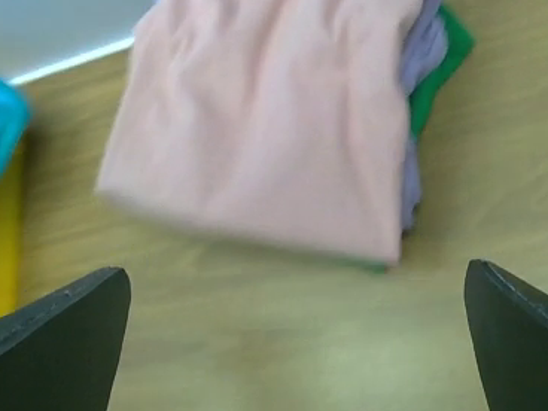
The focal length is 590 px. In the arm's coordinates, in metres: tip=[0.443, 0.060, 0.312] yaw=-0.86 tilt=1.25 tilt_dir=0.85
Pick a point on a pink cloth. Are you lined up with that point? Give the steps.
Pink cloth: at (261, 122)
Spot straight below the gripper: (476, 361)
Error right in the image ~ -0.119 m
Error up in the image ~ 0.161 m
Image right, in the arm's axes = (cos(yaw), sin(yaw)) = (cos(-0.86), sin(-0.86)) = (0.652, -0.758)
Image up, in the arm's axes = (-sin(yaw), cos(yaw)) = (0.758, 0.652)
Move = error right * image right + error up * image up = -0.119 * (0.652, -0.758) + 0.161 * (0.758, 0.652) = (0.044, 0.195) m
Target = tip + move = (0.443, 0.060) + (0.044, 0.195) = (0.487, 0.255) m
Length of the move = sqrt(0.044**2 + 0.195**2) = 0.200 m
Lined up (within 0.02 m)? 0.200 >= 0.02, so no
